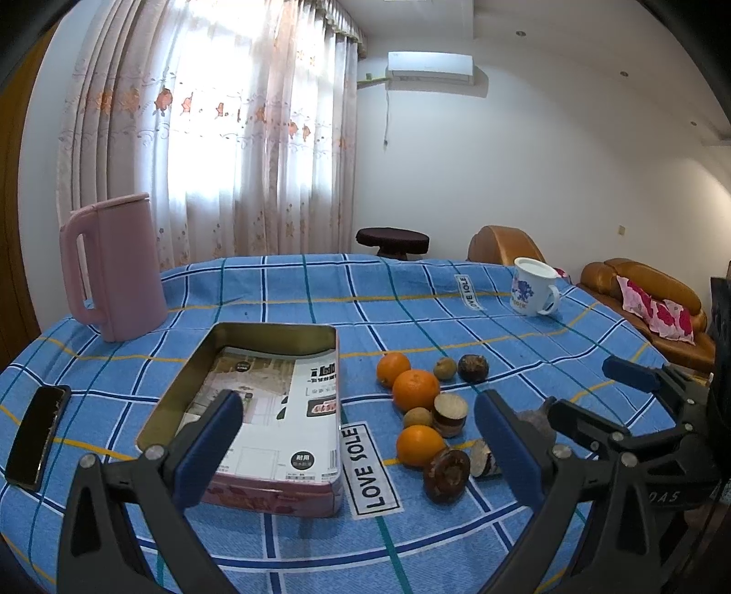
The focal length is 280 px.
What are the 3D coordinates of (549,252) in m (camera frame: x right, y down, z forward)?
(1.885, -0.590, 2.226)

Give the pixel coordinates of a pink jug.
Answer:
(114, 270)

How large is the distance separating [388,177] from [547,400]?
265.5cm

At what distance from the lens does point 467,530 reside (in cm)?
14.2

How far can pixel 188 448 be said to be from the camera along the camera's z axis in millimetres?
67

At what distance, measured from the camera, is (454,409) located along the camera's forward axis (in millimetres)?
227

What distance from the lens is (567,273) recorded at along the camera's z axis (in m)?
2.22

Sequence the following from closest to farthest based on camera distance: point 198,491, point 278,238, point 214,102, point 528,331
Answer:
point 198,491, point 528,331, point 214,102, point 278,238

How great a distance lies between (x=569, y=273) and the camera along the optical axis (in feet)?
7.26

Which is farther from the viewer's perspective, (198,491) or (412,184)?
(412,184)

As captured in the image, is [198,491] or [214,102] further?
[214,102]

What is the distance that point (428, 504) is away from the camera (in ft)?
0.55

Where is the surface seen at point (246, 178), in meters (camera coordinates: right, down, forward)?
(-0.590, -0.710, 1.278)

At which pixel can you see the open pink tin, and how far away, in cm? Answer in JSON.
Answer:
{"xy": [256, 411], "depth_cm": 24.5}

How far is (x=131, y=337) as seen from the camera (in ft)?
1.07

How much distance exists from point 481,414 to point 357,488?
13.1cm

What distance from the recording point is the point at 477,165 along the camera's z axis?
2.16 metres

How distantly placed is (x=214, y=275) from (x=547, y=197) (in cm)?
279.8

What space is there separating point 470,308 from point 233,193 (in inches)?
50.94
